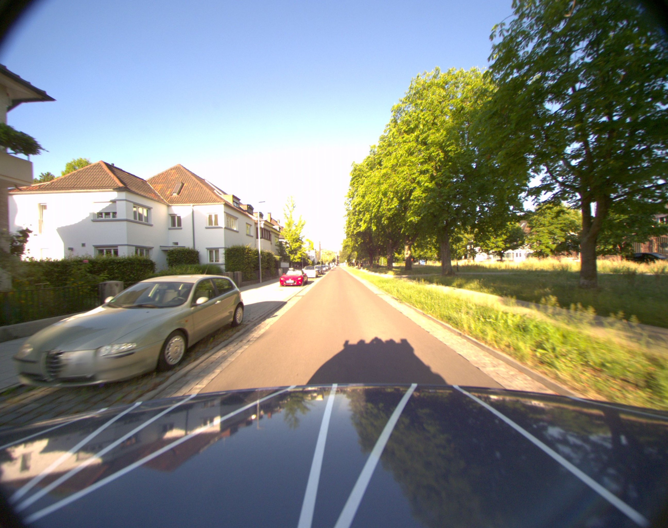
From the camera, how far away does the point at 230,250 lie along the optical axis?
17.3m

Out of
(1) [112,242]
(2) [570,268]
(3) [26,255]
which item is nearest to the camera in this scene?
(3) [26,255]

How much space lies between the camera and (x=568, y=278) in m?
13.1

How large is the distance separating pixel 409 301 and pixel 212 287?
674 centimetres

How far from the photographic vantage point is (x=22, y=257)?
286 inches

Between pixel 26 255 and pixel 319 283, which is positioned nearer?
pixel 26 255

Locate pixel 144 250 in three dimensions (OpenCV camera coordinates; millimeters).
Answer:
(-14494, -1241, 17803)

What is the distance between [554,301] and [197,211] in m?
23.3

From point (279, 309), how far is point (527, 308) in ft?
27.4

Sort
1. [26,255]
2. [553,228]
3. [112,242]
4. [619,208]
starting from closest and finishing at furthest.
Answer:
[26,255] → [619,208] → [112,242] → [553,228]

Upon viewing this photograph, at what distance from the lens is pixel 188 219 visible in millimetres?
20083

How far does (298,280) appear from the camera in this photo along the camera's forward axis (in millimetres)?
17121

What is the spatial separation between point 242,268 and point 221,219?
576 cm

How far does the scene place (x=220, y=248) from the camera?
20.1 m

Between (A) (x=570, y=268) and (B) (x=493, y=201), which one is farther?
(A) (x=570, y=268)

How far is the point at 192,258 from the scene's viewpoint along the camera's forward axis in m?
18.9

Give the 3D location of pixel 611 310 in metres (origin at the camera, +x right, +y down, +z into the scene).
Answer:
(6.46, 1.03, 5.49)

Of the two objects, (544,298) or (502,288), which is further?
(502,288)

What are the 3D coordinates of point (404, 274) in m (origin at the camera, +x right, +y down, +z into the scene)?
(7.59, 0.90, 25.80)

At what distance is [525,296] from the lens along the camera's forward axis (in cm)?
836

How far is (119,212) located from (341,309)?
17.5 metres

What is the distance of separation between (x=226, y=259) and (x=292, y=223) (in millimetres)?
19741

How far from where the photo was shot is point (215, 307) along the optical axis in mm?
5024
